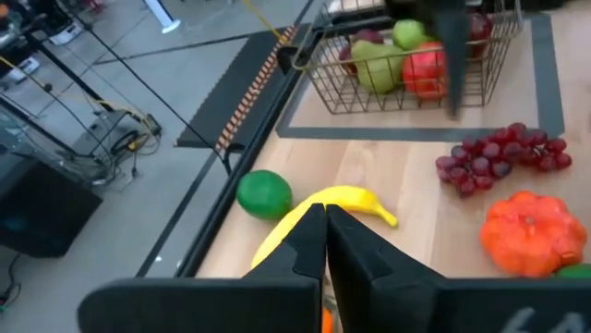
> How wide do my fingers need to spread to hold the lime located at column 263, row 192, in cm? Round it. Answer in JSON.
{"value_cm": 7}
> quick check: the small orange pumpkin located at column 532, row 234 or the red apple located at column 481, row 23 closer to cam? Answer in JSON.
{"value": "small orange pumpkin"}
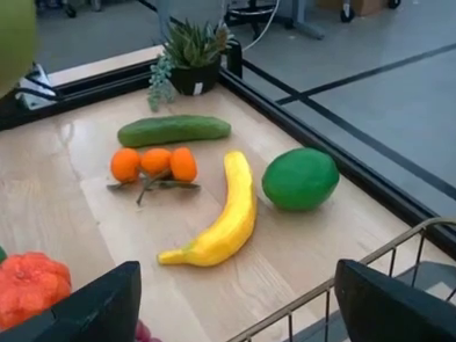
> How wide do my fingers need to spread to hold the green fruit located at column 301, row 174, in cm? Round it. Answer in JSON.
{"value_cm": 8}
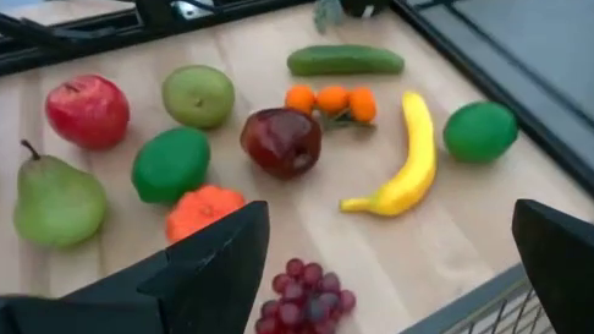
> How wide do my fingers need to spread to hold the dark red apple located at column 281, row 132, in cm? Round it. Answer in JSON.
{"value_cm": 8}
